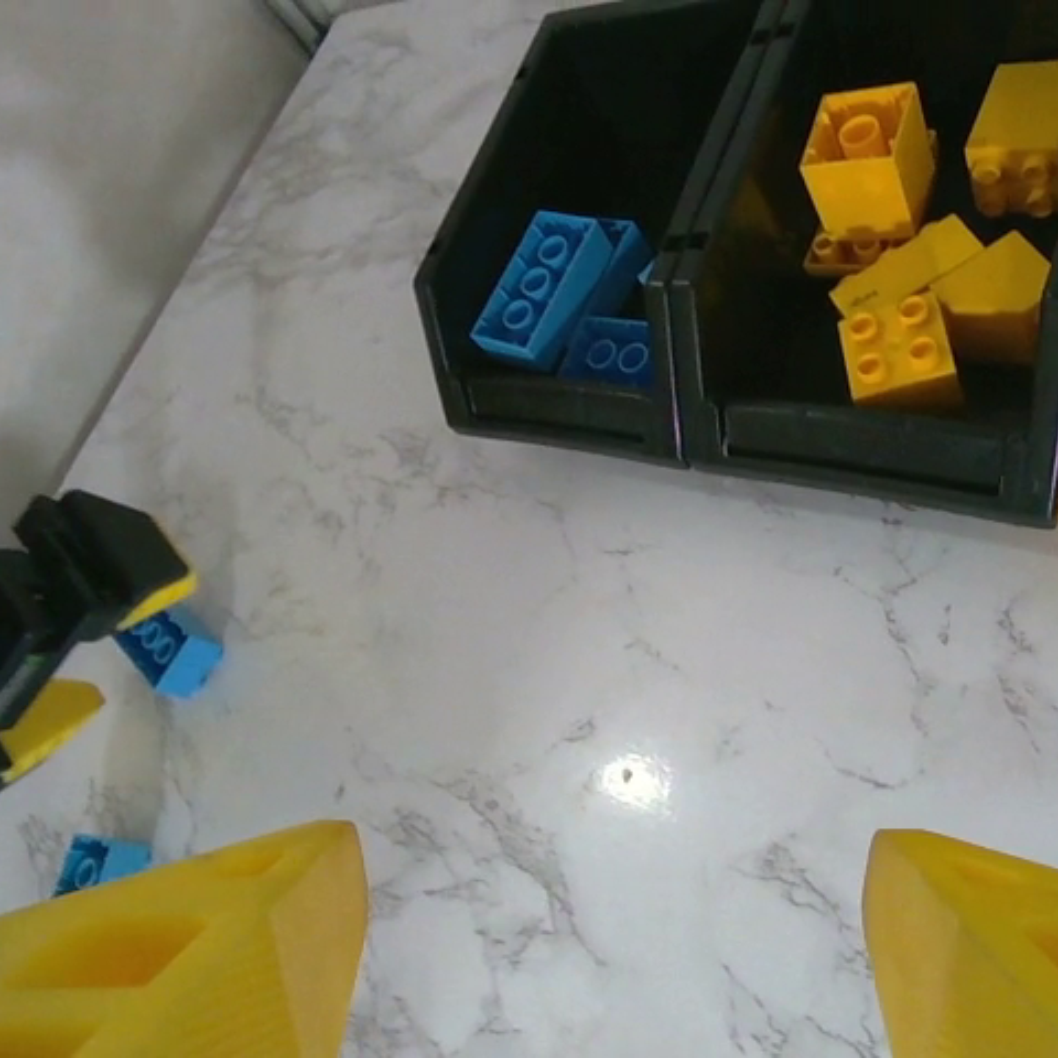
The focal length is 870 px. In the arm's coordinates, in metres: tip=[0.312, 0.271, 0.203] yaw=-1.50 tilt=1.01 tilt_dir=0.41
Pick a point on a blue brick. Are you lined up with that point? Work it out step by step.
Blue brick: pixel (549, 281)
Where the gripper would land if lowered vertically: (932, 956)
Offset right in the picture ≈ -0.103 m
Offset up in the picture ≈ 0.250 m
Picture right, in the arm's axes = (cos(yaw), sin(yaw)) = (cos(-1.50), sin(-1.50)) = (0.071, -0.997)
Picture up, in the arm's axes = (-sin(yaw), cos(yaw)) = (0.997, 0.071)
Move = offset right × picture right + offset up × picture up = -0.103 × (0.071, -0.997) + 0.250 × (0.997, 0.071) = (0.242, 0.120) m
Goal = tip + move = (0.312, 0.271) + (0.242, 0.120) = (0.554, 0.391) m
Distance to move = √(0.242² + 0.120²) = 0.270 m
Lined up (within 0.02 m)? 0.270 ≥ 0.02, so no
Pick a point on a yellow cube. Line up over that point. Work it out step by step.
Yellow cube: pixel (867, 159)
Where the gripper would land if lowered vertically: (932, 956)
Offset right in the picture ≈ 0.029 m, after correcting for the viewing angle (in raw pixels, the point is left of the landing spot)
Offset up in the picture ≈ 0.230 m
Picture right, in the arm's axes = (cos(yaw), sin(yaw)) = (cos(-1.50), sin(-1.50)) = (0.071, -0.997)
Picture up, in the arm's axes = (-sin(yaw), cos(yaw)) = (0.997, 0.071)
Move = offset right × picture right + offset up × picture up = 0.029 × (0.071, -0.997) + 0.230 × (0.997, 0.071) = (0.231, -0.013) m
Goal = tip + move = (0.312, 0.271) + (0.231, -0.013) = (0.543, 0.258) m
Distance to move = √(0.231² + (-0.013)²) = 0.231 m
Lined up before moving (within 0.02 m)? 0.231 ≥ 0.02, so no
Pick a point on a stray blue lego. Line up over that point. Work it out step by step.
Stray blue lego: pixel (173, 649)
Where the gripper would land if lowered vertically: (932, 956)
Offset right in the picture ≈ -0.327 m
Offset up in the picture ≈ 0.136 m
Picture right, in the arm's axes = (cos(yaw), sin(yaw)) = (cos(-1.50), sin(-1.50)) = (0.071, -0.997)
Picture up, in the arm's axes = (-sin(yaw), cos(yaw)) = (0.997, 0.071)
Move = offset right × picture right + offset up × picture up = -0.327 × (0.071, -0.997) + 0.136 × (0.997, 0.071) = (0.112, 0.336) m
Goal = tip + move = (0.312, 0.271) + (0.112, 0.336) = (0.424, 0.607) m
Distance to move = √(0.112² + 0.336²) = 0.354 m
Lined up before moving (within 0.02 m)? 0.354 ≥ 0.02, so no
